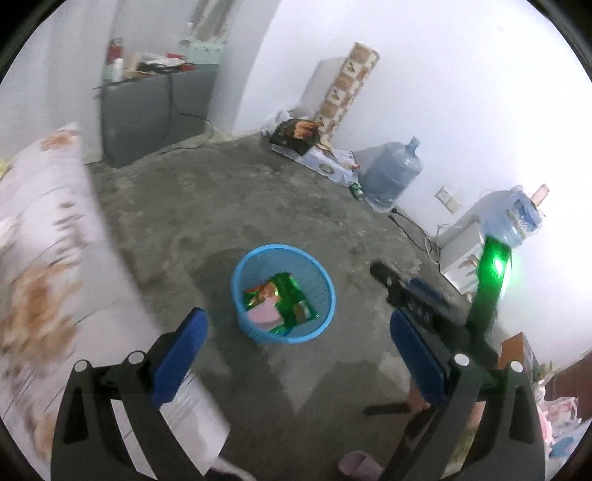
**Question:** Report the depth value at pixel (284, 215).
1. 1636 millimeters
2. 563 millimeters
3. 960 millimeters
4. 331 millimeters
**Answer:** 3. 960 millimeters

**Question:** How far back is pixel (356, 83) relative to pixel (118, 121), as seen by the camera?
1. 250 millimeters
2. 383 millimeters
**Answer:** 2. 383 millimeters

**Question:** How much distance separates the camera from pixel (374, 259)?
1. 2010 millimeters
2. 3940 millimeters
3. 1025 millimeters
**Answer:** 3. 1025 millimeters

